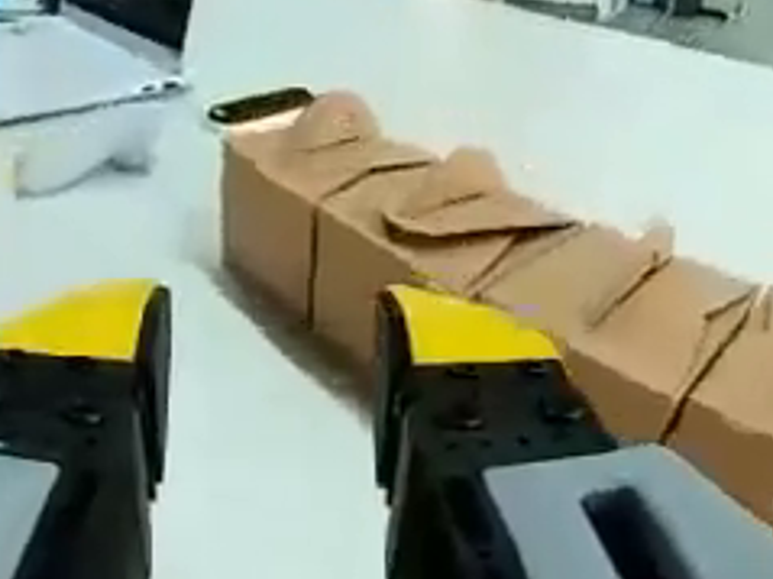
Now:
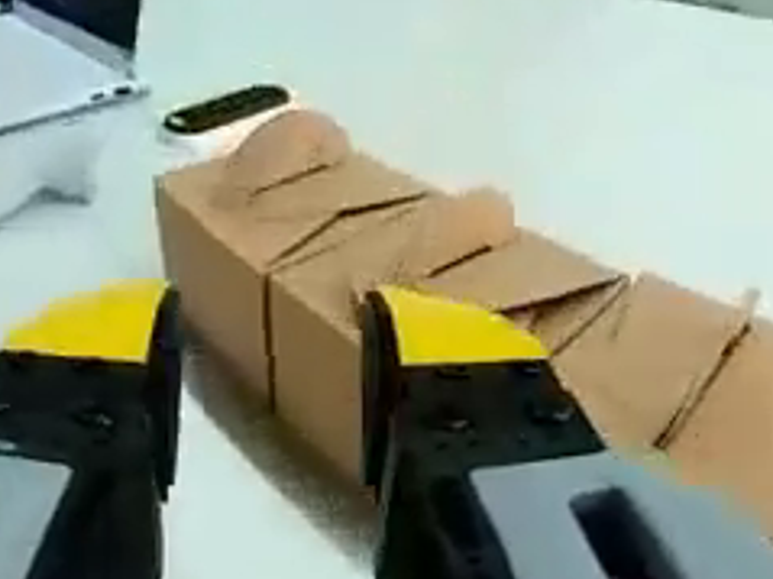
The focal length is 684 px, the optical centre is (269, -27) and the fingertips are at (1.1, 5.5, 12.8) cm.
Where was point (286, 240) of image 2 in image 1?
[331, 185]
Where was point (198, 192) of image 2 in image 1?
[261, 152]
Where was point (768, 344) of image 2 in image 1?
[681, 272]
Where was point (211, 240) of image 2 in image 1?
[272, 185]
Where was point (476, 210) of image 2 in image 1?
[467, 164]
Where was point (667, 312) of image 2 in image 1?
[608, 243]
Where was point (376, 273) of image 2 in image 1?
[397, 207]
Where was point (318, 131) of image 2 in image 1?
[354, 109]
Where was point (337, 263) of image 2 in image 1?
[370, 199]
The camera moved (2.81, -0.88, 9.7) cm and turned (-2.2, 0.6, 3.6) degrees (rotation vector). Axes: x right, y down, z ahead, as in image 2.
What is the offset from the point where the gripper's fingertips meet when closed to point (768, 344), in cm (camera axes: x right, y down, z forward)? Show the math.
Same point in image 1: (681, 272)
Lens distortion: too large to triangulate
Depth ≈ 14.7 cm
Right of the camera ≈ 15.6 cm
Down from the camera ≈ 11.6 cm
Offset = (right, down, depth) − fingertips = (15.6, 11.6, 14.7) − (1.1, 5.5, 12.8) = (14.5, 6.1, 1.9) cm
Between the fingers? no
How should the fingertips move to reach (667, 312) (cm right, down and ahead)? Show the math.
Same point in image 1: (608, 243)
Lens distortion: too large to triangulate
Depth ≈ 17.8 cm
Right of the camera ≈ 13.2 cm
Down from the camera ≈ 11.2 cm
Offset = (right, down, depth) − fingertips = (13.2, 11.2, 17.8) − (1.1, 5.5, 12.8) = (12.1, 5.7, 5.0) cm
Between the fingers? no
